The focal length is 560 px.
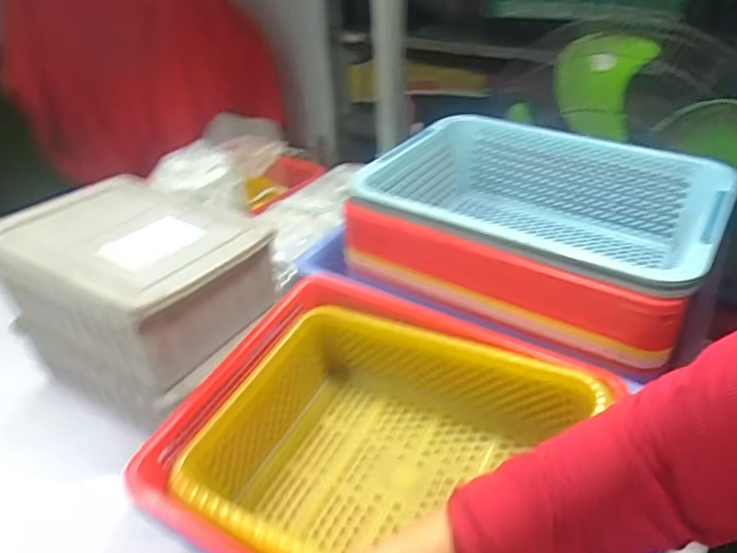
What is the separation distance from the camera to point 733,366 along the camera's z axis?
264 mm

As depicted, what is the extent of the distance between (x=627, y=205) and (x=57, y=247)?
71.8 centimetres

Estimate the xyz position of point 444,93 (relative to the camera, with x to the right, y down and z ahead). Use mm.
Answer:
(354, -853, 2586)

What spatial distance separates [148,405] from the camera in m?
0.642

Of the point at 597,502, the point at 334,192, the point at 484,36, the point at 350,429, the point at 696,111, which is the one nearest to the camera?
the point at 597,502

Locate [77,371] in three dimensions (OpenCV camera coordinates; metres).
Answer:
(-0.359, 0.118, 0.703)

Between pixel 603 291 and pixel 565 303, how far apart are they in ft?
0.134

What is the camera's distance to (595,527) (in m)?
0.306

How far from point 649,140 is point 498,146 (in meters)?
0.207

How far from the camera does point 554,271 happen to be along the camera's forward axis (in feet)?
1.751

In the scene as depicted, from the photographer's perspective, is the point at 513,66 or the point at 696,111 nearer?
the point at 696,111

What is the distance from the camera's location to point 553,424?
0.551 meters

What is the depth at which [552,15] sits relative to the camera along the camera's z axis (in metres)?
2.257

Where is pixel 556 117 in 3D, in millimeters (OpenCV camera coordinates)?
(277, -234, 811)

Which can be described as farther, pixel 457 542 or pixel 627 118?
pixel 627 118

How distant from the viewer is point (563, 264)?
0.530 metres

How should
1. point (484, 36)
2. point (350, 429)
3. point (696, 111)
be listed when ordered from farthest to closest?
1. point (484, 36)
2. point (696, 111)
3. point (350, 429)

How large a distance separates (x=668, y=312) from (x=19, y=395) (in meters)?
0.839

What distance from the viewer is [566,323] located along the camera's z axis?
1.819 ft

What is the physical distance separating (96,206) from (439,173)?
476mm

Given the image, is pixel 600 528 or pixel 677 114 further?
pixel 677 114

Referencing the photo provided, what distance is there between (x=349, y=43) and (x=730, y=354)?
274.2 cm

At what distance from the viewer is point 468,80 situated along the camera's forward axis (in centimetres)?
270.4
